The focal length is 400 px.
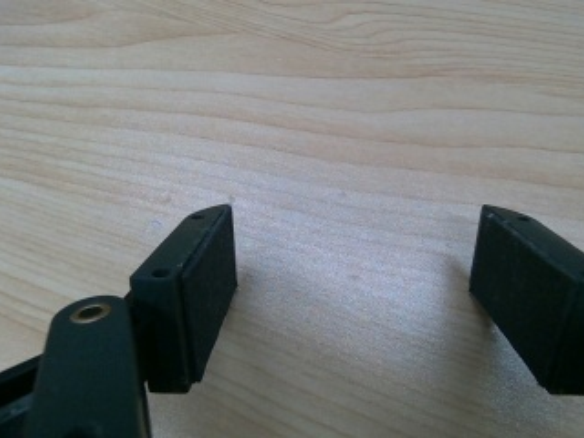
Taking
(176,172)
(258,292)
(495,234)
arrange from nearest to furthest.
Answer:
(495,234), (258,292), (176,172)

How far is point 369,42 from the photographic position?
0.489 feet

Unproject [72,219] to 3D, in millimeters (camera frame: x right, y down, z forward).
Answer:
(-64, 0, 120)

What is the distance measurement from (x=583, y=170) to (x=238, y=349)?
4.51 inches

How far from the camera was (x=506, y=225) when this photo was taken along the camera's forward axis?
0.255 feet

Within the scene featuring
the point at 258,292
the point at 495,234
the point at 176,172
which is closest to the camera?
the point at 495,234

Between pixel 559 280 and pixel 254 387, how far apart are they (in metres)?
0.068

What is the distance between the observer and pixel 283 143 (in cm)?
12.8

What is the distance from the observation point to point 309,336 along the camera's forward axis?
0.099 m

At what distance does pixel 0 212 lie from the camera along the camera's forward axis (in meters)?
0.123

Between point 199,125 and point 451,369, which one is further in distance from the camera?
point 199,125

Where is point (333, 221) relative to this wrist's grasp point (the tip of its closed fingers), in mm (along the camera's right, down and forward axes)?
(-6, -6, 2)

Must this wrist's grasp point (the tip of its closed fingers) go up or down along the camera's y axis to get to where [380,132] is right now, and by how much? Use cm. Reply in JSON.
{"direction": "up", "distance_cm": 3.5}

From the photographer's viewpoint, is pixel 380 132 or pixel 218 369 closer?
pixel 218 369

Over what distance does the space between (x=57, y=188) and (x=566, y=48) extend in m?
0.184

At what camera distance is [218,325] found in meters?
0.081

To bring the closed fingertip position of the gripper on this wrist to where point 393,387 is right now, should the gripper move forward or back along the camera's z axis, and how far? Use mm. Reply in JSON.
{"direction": "back", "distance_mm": 20}

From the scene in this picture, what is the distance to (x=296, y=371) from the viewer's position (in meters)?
0.095

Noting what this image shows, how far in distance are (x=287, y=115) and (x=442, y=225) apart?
62 mm

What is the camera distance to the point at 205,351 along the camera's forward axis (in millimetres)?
74

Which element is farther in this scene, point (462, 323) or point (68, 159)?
point (68, 159)

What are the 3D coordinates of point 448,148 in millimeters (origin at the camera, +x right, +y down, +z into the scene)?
(50, -22, 123)

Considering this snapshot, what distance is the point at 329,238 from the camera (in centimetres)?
11.1

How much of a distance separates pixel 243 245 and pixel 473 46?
0.376 feet

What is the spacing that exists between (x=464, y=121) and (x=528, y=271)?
0.073m

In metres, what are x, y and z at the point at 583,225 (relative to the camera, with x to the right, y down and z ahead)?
(0.083, 0.002, 0.107)

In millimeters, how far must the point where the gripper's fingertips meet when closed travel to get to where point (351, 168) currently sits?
24
